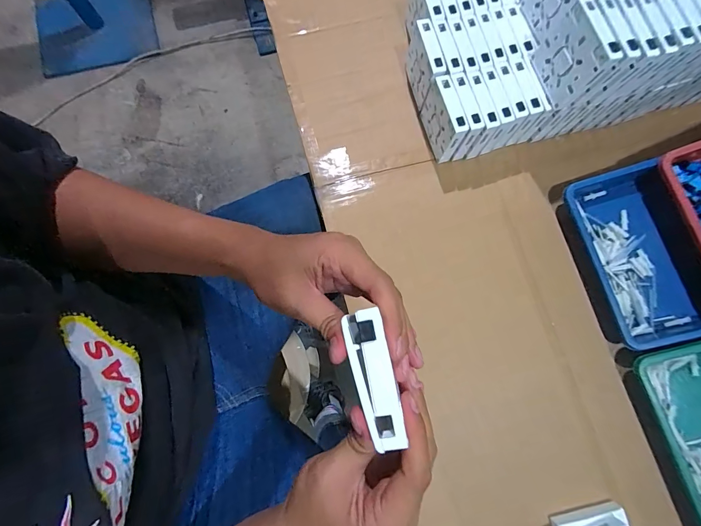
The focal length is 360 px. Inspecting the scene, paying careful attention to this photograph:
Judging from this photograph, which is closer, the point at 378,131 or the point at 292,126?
the point at 378,131

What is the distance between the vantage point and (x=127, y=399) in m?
0.29

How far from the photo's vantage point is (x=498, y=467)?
0.46m

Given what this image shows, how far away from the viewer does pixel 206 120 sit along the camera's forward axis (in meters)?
1.37

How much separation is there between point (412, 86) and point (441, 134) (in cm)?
10.7

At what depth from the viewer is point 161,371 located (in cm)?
37.6

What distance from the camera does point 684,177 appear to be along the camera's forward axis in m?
0.47

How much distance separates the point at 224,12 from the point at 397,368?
1.72 meters

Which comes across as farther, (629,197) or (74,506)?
(629,197)

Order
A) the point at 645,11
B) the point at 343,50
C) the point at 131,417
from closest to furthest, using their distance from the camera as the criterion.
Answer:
the point at 131,417 → the point at 645,11 → the point at 343,50

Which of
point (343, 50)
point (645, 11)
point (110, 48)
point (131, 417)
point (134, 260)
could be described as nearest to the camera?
point (131, 417)

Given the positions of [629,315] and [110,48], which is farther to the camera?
[110,48]

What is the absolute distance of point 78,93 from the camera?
1398mm

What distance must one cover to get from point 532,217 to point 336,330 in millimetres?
419

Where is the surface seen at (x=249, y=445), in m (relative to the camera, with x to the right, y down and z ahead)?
(-0.117, 0.211, 0.410)

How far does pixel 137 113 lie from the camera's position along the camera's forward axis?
135.8cm

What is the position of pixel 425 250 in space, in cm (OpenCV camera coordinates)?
(10.9, -1.9, 52.1)

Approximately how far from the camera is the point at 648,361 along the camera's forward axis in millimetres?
447

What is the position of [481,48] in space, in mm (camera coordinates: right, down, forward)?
(180, -295, 489)

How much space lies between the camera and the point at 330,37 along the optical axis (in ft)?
1.94

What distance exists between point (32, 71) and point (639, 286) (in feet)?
6.63

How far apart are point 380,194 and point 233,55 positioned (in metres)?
1.23

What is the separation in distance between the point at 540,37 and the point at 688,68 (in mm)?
184
